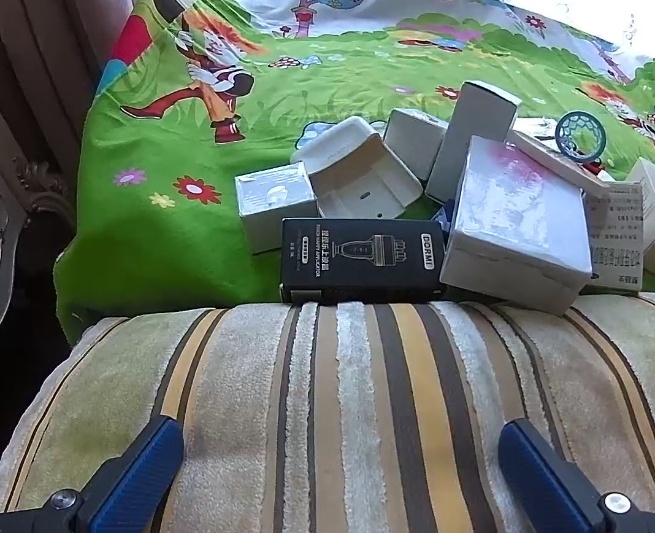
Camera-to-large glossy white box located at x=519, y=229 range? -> 15.0 cm
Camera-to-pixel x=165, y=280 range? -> 21.6 cm
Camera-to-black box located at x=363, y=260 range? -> 18.3 cm
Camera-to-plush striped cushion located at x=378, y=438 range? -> 10.2 cm
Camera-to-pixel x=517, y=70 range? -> 44.7 cm
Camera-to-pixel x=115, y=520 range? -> 6.1 cm
